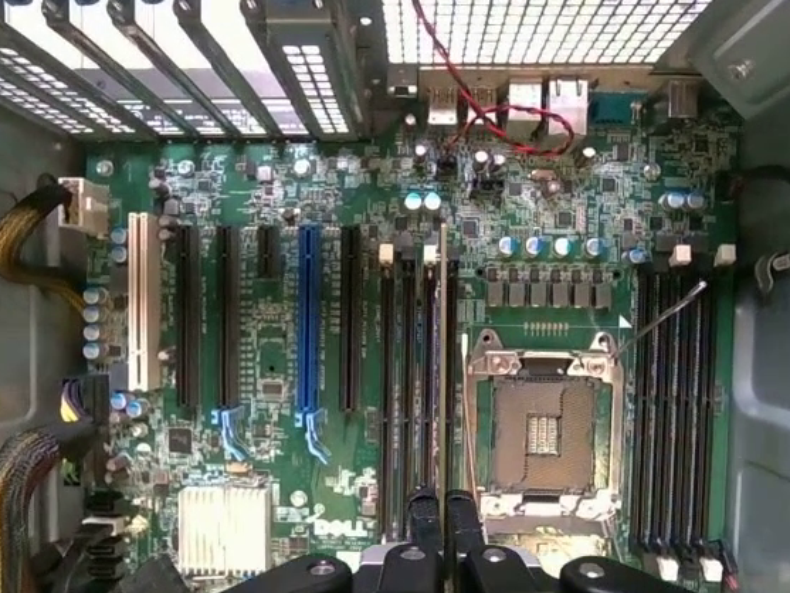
Query: Ignore everything else; how wide is the small silver block, in m? Format: JSON
Result: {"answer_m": 0.045}
Query: Using depth, how far is the small silver block at (223, 528) from the green motherboard at (281, 426), in m? Format: JSON
Result: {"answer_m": 0.057}
Query: From this vantage point, how far off is the green motherboard, in m? Format: JSON
Result: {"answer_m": 0.282}
Query: I'd like to know the width of the square socket. Answer in m. Format: JSON
Result: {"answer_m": 0.048}
